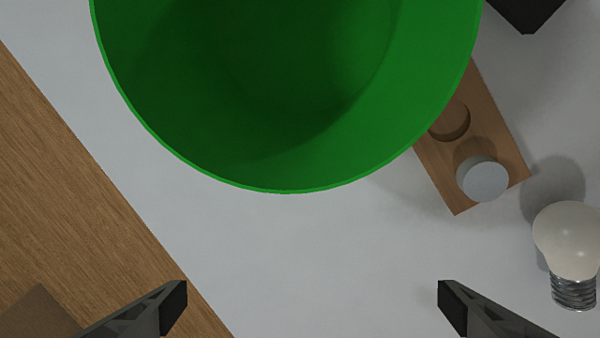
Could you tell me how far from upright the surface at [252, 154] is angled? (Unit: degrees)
2
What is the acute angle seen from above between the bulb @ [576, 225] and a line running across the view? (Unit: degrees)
75
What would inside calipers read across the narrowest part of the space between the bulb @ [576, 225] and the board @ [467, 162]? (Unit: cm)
2.5
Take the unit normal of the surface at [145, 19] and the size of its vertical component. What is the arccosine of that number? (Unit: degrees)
88
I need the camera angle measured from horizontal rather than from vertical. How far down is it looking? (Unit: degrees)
70
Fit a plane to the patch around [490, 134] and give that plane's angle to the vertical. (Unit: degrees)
90
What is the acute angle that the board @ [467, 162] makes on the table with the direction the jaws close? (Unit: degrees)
57
